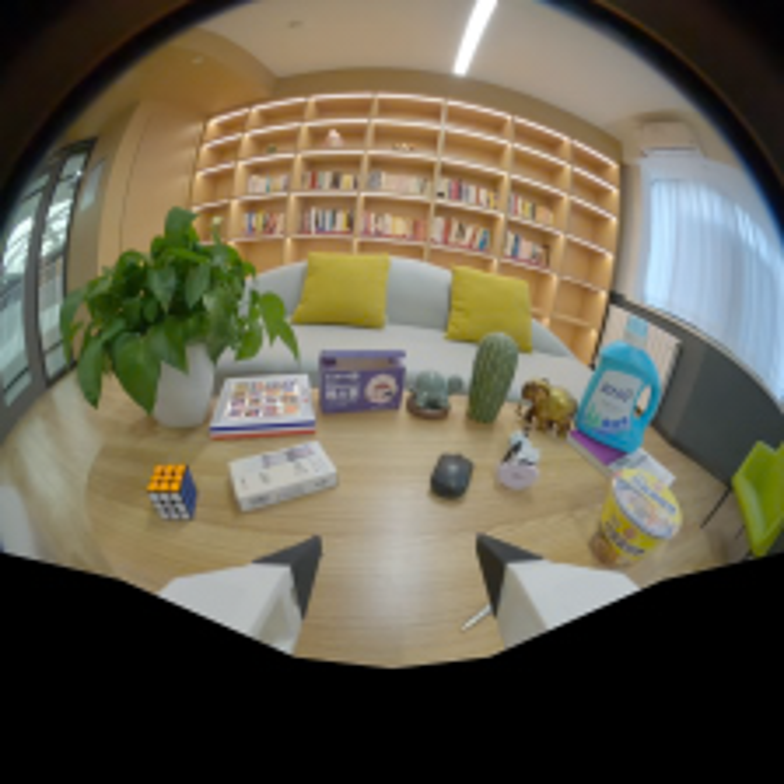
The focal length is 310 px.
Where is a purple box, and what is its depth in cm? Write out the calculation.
Location: (362, 379)
Edge pixels: (320, 381), (404, 381)
Size in pixels = 404 - 320 = 84 px
Actual size ≈ 16.1 cm
Distance from the camera = focal length · actual size / size in pixels = 310 · 16.1 / 84 = 59.4 cm
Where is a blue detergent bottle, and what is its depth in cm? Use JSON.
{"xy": [617, 397], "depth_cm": 48.8}
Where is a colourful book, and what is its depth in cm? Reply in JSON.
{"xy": [264, 404], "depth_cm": 53.0}
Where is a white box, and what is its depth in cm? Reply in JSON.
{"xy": [281, 474], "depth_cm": 38.0}
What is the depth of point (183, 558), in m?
0.26
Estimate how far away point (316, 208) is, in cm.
224.8
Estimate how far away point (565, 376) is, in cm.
112.5
